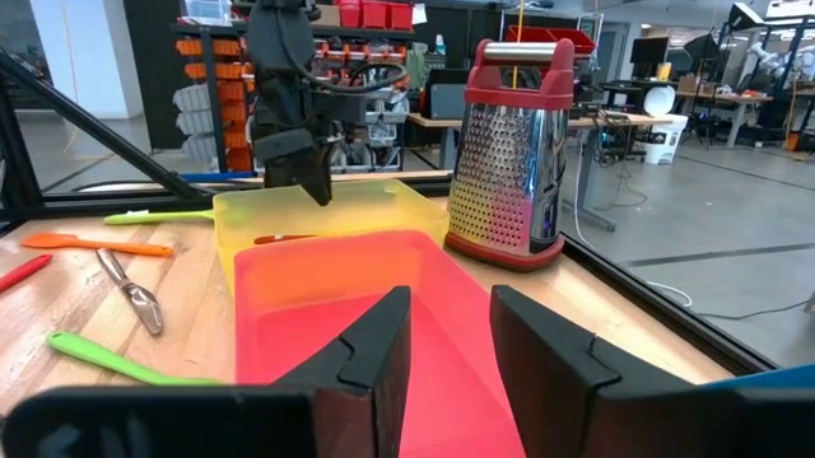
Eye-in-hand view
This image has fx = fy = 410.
From the wrist cam's point of view, where is the green spatula at 74,345 relative to the gripper's aim, horizontally and vertically? [inches] Roughly is fine. Positive means left and down.
12, 6
Robot, how far forward along the approach axis is the box grater from your fingertips? [inches] Roughly is fine.
15
right shift needed to reach the box grater? Answer yes or no.
Yes
How far to go forward till I'm level with the green spatula at 74,345? [inches] Roughly is fine.
8
